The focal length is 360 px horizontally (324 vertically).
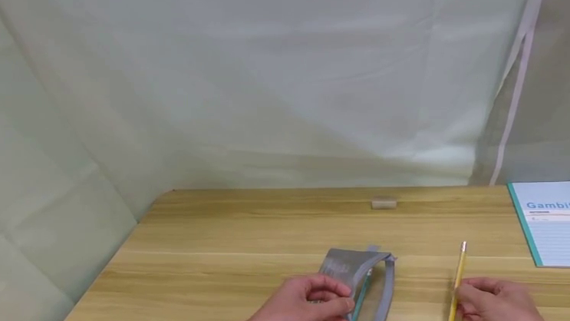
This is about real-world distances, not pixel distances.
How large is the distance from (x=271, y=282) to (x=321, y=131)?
0.280 meters

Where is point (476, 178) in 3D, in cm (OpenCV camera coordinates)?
(35.7, 3.4, 63.1)

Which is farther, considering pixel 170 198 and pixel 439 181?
pixel 170 198

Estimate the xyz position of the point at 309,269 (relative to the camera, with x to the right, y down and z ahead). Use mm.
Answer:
(36, 188, 553)

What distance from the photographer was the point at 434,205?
2.044 feet

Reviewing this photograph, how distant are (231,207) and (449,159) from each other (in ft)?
1.394

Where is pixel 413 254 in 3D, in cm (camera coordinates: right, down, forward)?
(20.0, 16.3, 53.3)

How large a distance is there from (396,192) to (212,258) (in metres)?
0.359

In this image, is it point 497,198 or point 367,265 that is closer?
point 367,265

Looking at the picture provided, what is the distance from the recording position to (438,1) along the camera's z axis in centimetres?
44.3

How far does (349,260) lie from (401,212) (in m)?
0.153

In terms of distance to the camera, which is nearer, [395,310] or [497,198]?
[395,310]

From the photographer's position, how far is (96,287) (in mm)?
622

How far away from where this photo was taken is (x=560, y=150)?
1.840ft

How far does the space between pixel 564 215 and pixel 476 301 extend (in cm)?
33.1

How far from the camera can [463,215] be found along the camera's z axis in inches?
23.16

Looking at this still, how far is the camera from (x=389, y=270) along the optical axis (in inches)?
19.75

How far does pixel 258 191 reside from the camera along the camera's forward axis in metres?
0.753

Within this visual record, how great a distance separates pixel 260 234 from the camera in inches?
25.24

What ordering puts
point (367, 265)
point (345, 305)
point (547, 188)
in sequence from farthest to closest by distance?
point (547, 188)
point (367, 265)
point (345, 305)

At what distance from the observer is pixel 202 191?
0.787 meters

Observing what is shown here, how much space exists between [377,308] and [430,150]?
12.28 inches

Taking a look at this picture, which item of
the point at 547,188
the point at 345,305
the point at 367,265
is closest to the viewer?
the point at 345,305
